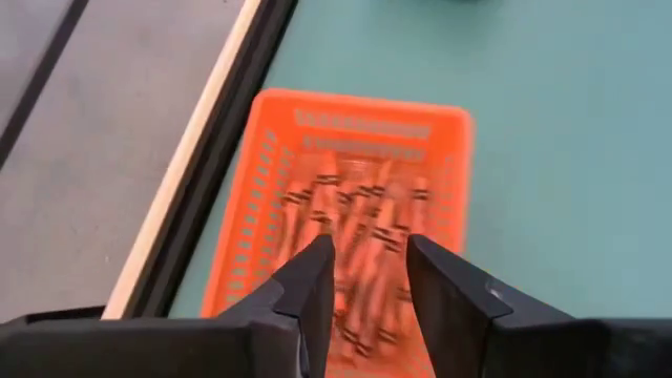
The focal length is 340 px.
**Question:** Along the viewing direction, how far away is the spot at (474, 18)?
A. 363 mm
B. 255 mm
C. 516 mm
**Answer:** B

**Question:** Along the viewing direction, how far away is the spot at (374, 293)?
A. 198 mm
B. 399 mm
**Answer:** A

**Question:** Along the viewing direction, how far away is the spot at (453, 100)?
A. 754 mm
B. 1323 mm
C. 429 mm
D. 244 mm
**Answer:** D

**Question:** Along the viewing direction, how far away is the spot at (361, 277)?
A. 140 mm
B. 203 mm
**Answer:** B

